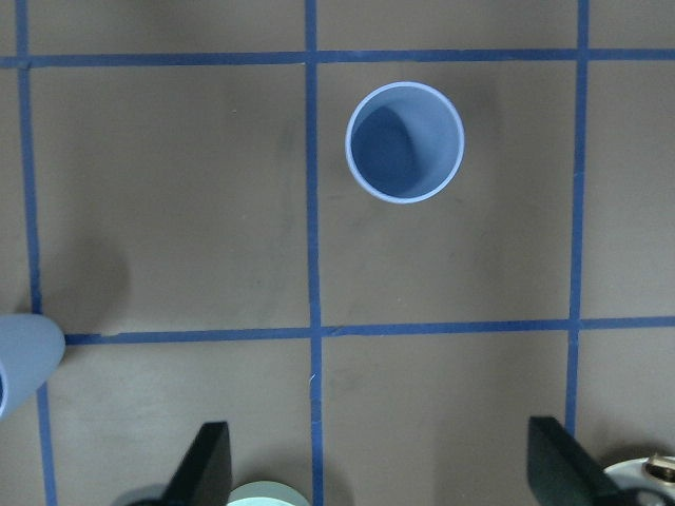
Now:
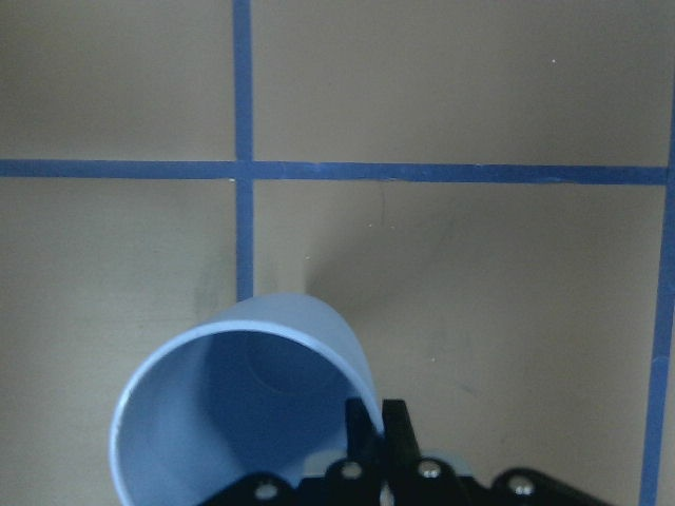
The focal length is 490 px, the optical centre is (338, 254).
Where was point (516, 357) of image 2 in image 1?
[490, 176]
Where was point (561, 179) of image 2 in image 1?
[512, 58]
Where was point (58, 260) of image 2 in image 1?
[184, 124]
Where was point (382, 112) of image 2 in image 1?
[399, 17]
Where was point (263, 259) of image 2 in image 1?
[324, 117]
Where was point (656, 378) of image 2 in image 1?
[578, 186]
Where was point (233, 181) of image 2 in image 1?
[304, 65]
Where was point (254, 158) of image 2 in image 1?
[318, 48]
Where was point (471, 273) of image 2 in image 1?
hidden
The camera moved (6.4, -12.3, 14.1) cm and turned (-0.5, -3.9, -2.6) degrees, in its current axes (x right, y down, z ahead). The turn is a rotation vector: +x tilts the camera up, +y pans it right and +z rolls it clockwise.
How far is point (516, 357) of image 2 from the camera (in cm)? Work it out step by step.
Match in image 1: (490, 176)
Lens distortion: small
Corrected for the turn = (490, 176) rotated by (0.5, 3.9, 2.6) degrees = (531, 178)
Disparity in y = 178 - 357 = -179 px
Pixels from centre = 178 - 254 = -76 px
Depth = (focal length * move down - pixels from centre * move ahead) / disparity = (490 * (-12.3) - (-76) * 14.1) / (-179) = (-6027 - (-1071.6)) / (-179) = -4955.4 / (-179) = 27.7 cm
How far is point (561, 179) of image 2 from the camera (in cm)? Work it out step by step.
Match in image 1: (512, 58)
Lens distortion: small
Corrected for the turn = (512, 58) rotated by (0.5, 3.9, 2.6) degrees = (560, 57)
Disparity in y = 57 - 179 = -122 px
Pixels from centre = 57 - 254 = -197 px
Depth = (focal length * move down - pixels from centre * move ahead) / disparity = (490 * (-12.3) - (-197) * 14.1) / (-122) = (-6027 - (-2777.7)) / (-122) = -3249.3 / (-122) = 26.6 cm
